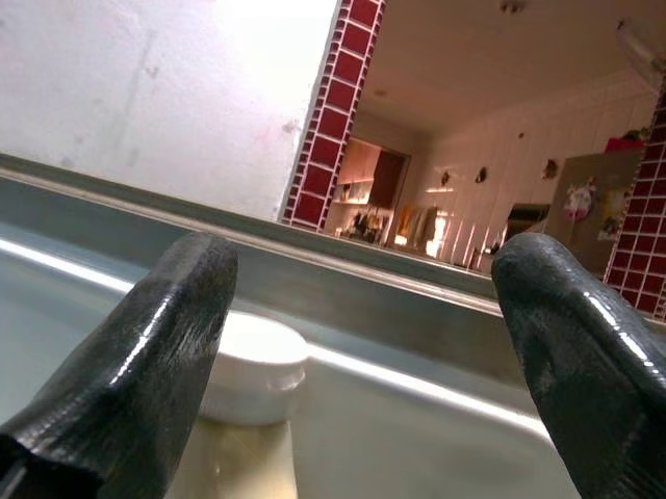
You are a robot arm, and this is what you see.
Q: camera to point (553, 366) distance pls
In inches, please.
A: 3.1
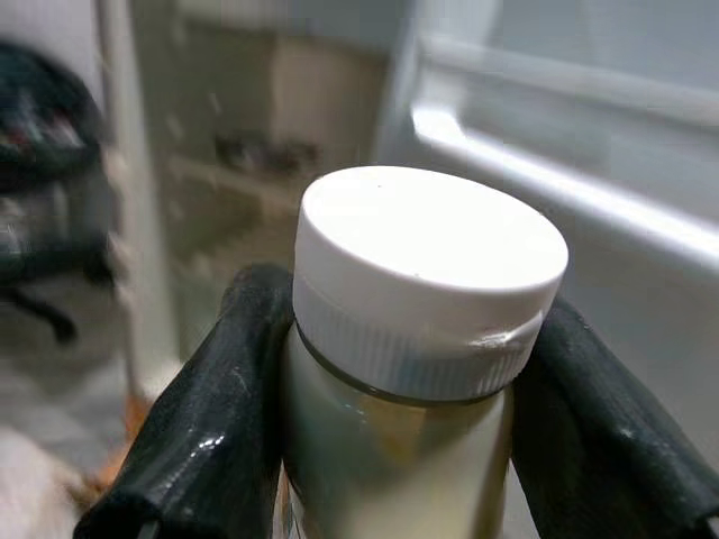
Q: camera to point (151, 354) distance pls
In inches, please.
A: 26.4
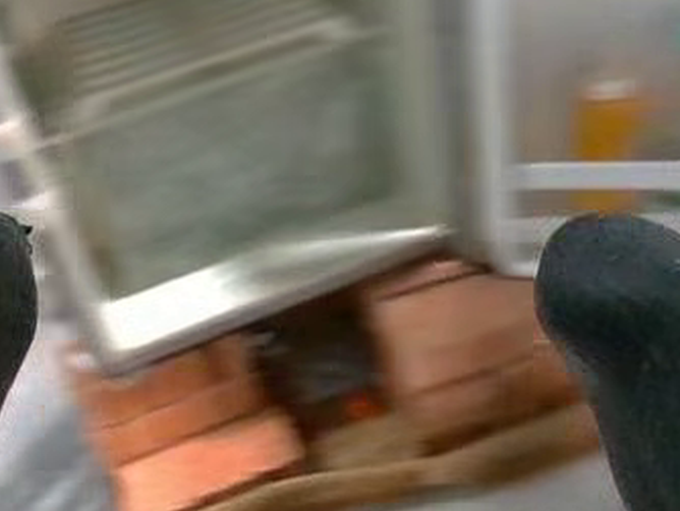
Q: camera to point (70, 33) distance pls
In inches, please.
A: 33.8
